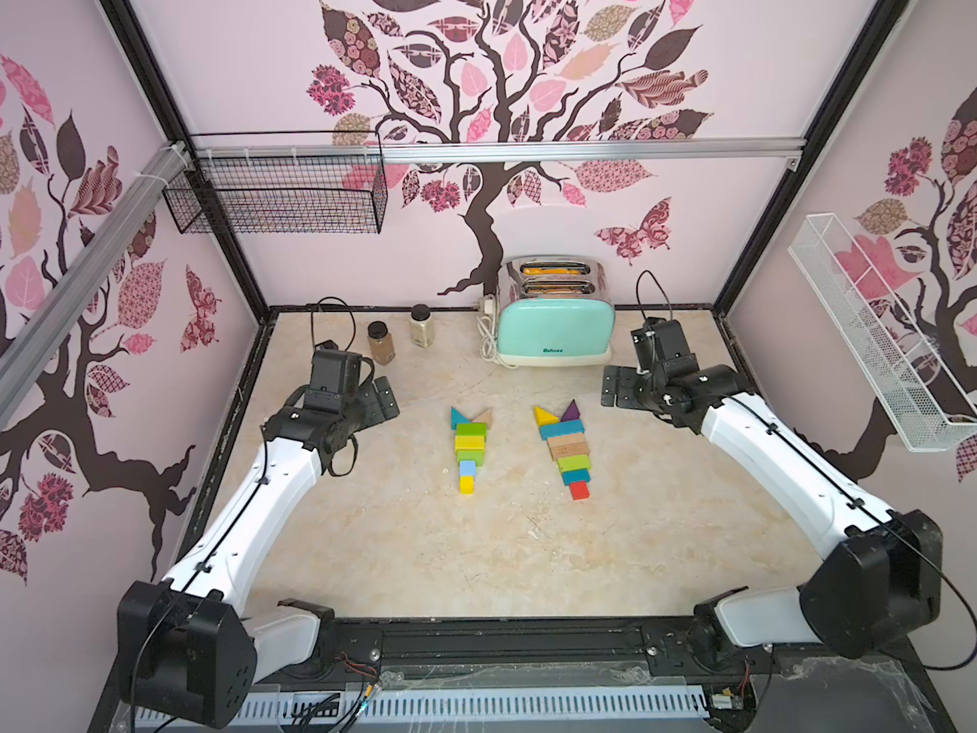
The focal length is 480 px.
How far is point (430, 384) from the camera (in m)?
1.097
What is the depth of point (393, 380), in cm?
112.0
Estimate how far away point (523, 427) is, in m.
1.022
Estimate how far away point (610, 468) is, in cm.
96.7
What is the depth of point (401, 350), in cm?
116.5
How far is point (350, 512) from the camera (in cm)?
90.5
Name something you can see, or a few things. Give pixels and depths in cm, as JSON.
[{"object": "teal triangular block", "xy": [456, 417], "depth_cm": 101.8}, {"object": "green block", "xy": [464, 430], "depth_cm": 101.7}, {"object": "yellow rectangular block", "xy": [461, 444], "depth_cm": 96.9}, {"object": "red cube", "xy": [579, 490], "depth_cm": 92.7}, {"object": "teal block", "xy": [570, 476], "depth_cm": 94.3}, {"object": "green block", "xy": [565, 462], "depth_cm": 96.0}]
